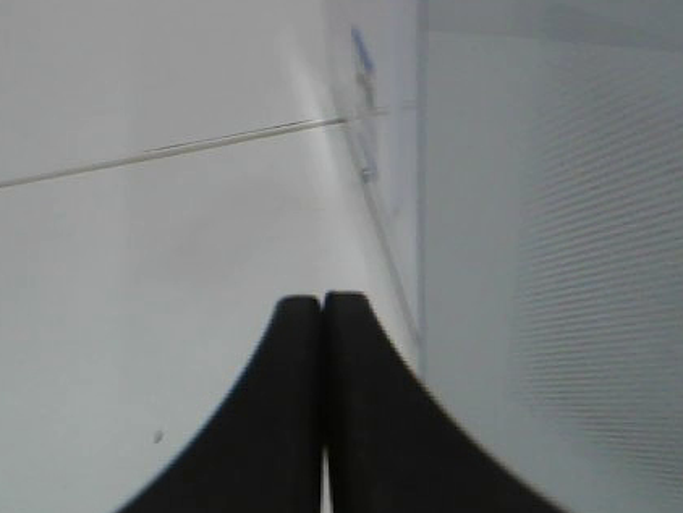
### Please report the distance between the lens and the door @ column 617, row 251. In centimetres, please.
22.1

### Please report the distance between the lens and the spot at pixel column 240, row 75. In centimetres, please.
61.1

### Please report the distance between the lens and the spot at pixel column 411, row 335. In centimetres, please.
39.2

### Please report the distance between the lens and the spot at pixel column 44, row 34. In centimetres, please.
69.7

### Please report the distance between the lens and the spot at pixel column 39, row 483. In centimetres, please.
35.1

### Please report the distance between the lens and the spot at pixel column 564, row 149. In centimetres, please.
21.9

